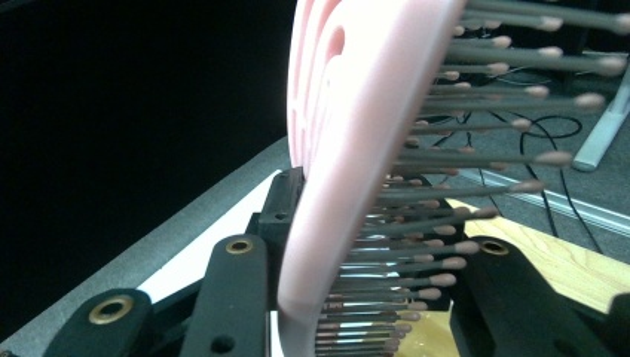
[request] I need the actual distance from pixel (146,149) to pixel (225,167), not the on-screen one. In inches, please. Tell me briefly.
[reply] Pixel (146,149) and pixel (225,167) are 14.3 inches apart.
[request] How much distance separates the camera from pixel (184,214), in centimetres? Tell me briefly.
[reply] The distance between the lens and pixel (184,214) is 145.9 centimetres.
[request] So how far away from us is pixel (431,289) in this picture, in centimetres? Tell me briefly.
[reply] Relative to the camera, pixel (431,289) sits at a depth of 7.2 centimetres.
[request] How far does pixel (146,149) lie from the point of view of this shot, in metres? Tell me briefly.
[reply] Looking through the camera, pixel (146,149) is about 1.165 metres away.
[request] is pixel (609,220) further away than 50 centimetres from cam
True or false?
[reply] true
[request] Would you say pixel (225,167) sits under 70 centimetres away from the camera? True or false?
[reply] false
